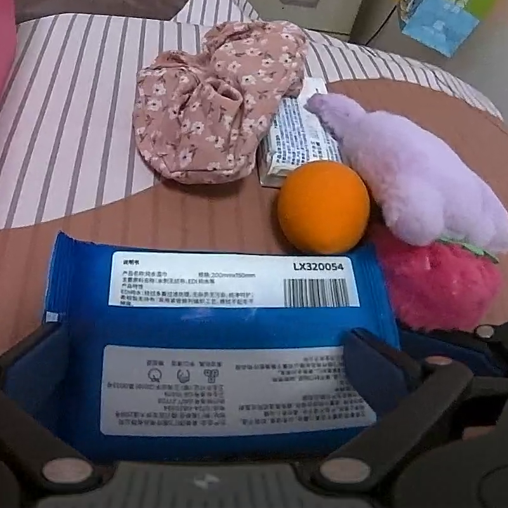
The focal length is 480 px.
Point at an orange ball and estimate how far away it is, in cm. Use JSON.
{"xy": [323, 208], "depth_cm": 17.9}
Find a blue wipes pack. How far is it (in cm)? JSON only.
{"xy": [196, 354], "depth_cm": 15.0}
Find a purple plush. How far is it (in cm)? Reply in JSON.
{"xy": [428, 194], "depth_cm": 16.5}
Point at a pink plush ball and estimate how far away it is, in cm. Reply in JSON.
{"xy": [439, 285], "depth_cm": 16.3}
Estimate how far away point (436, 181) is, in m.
0.170
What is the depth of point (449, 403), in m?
0.077
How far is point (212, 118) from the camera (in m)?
0.190
